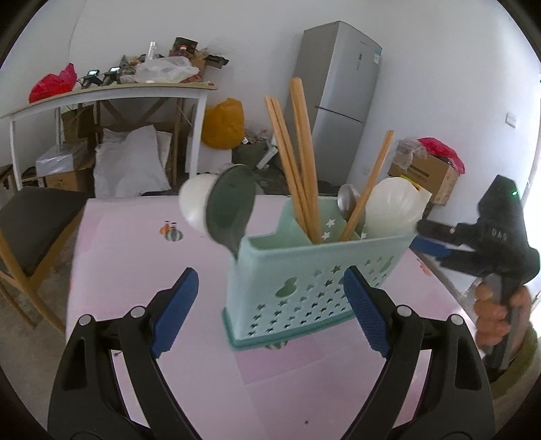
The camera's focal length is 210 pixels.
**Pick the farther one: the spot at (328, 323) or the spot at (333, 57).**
spot at (333, 57)

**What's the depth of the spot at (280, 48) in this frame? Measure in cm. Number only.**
160.9

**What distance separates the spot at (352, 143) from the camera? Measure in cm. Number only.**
187.3

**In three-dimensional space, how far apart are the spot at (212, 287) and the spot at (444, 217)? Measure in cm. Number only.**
167.5

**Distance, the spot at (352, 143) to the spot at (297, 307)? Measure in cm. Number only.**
203.4

